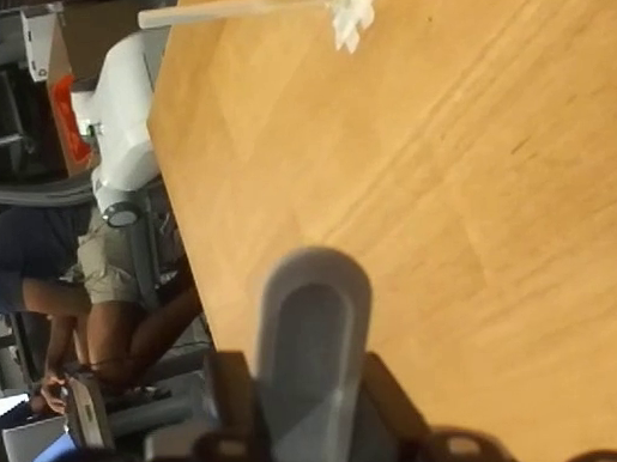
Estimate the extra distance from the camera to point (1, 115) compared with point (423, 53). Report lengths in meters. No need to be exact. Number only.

4.4

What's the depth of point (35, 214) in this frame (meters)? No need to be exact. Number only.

2.7

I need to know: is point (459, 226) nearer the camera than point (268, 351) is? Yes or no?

no

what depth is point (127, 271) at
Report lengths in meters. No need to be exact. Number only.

2.6

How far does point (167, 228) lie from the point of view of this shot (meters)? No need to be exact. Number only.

2.7

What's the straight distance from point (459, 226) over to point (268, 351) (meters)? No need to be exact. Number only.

0.2

